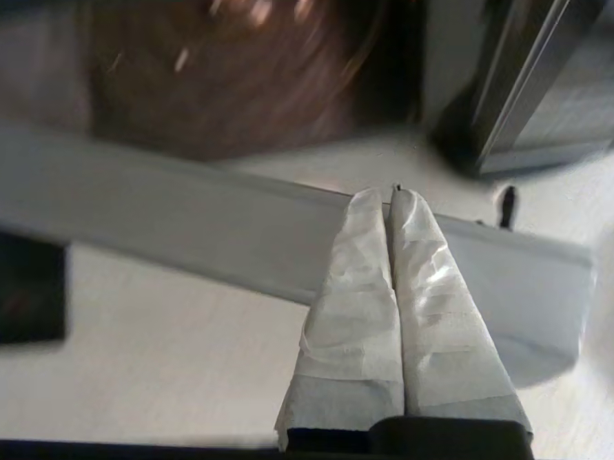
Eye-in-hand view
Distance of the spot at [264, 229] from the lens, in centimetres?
14.2 cm

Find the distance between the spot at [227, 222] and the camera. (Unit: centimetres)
14.5 cm

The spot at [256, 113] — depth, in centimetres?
37.7 cm

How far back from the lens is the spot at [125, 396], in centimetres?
42.2 cm

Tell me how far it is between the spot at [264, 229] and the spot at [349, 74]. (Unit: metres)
0.259 m

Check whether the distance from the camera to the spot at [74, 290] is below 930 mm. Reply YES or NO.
YES

